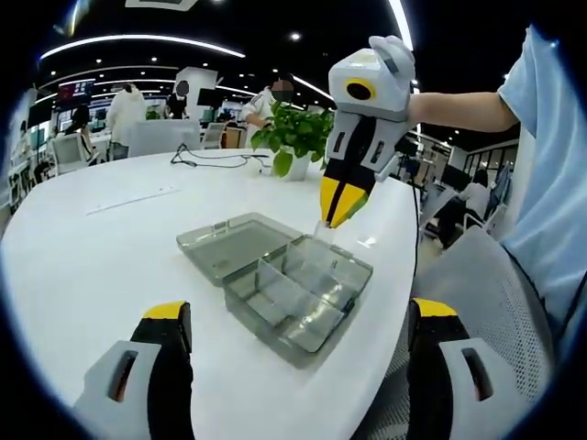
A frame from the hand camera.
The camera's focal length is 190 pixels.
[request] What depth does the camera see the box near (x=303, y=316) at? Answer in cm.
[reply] Around 20.7 cm.
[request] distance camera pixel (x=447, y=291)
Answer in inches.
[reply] The depth is 8.8 in.
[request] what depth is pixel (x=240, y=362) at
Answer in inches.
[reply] The depth is 5.5 in.
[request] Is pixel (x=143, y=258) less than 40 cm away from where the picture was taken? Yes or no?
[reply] Yes
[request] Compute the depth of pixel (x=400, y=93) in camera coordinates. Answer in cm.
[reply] Depth: 12.4 cm.
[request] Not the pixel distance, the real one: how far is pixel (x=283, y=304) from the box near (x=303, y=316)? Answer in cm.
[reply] Approximately 2.8 cm.
